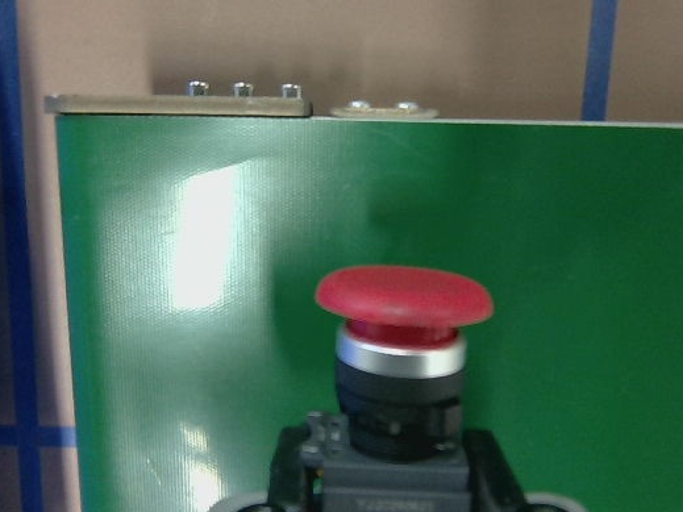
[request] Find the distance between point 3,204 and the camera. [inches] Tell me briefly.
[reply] In camera coordinates, point 3,204 has a depth of 10.1 inches.
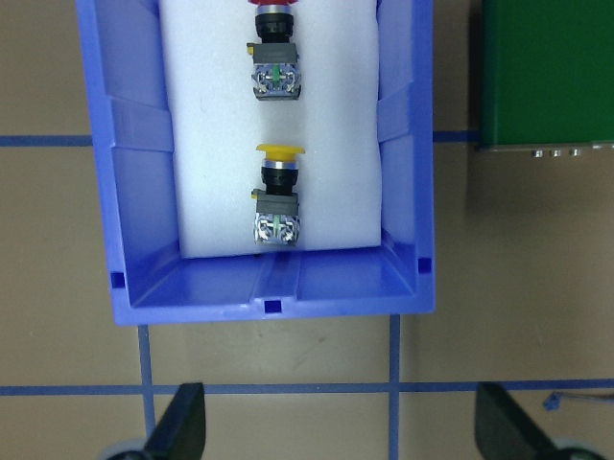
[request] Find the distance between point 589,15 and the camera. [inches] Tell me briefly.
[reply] In camera coordinates, point 589,15 has a depth of 12.4 inches.
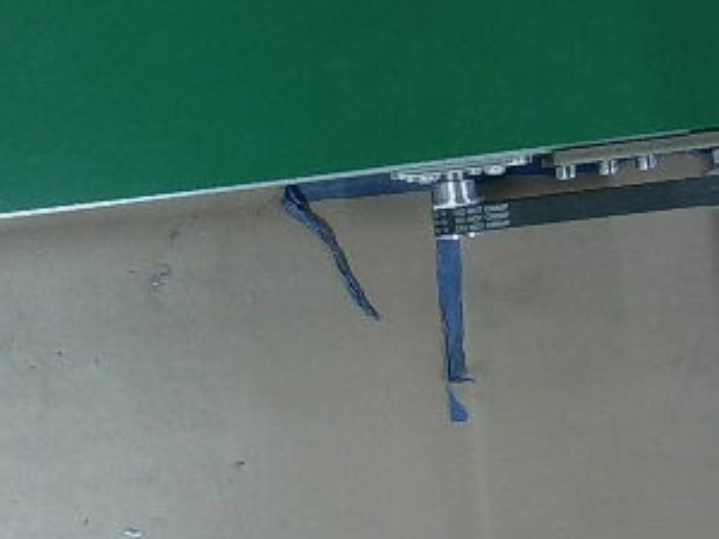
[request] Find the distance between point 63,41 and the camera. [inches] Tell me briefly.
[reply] In camera coordinates, point 63,41 has a depth of 15.0 inches.
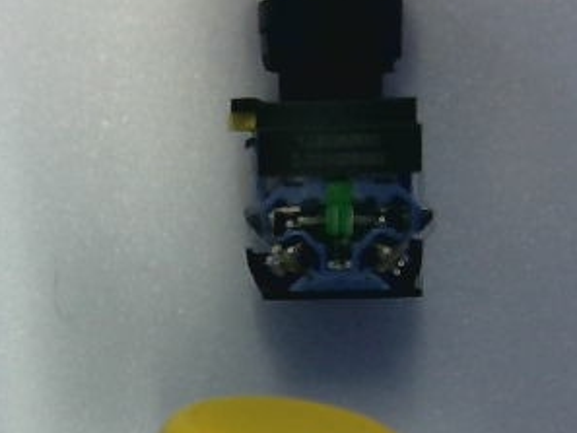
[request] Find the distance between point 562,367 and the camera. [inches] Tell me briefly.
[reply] In camera coordinates, point 562,367 has a depth of 8.5 inches.
